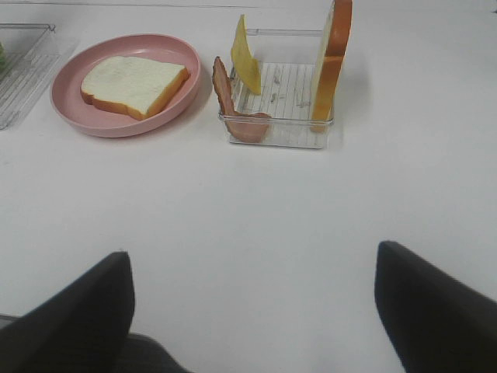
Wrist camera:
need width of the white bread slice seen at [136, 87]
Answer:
127 millimeters.
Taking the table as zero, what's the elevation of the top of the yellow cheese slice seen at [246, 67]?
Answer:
64 millimeters.
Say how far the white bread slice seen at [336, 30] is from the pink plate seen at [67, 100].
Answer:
368 millimeters.
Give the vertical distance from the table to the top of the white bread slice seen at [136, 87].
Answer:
29 millimeters.
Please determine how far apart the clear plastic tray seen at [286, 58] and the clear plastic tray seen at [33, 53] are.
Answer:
392 millimeters.
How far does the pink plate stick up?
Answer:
32 millimeters.
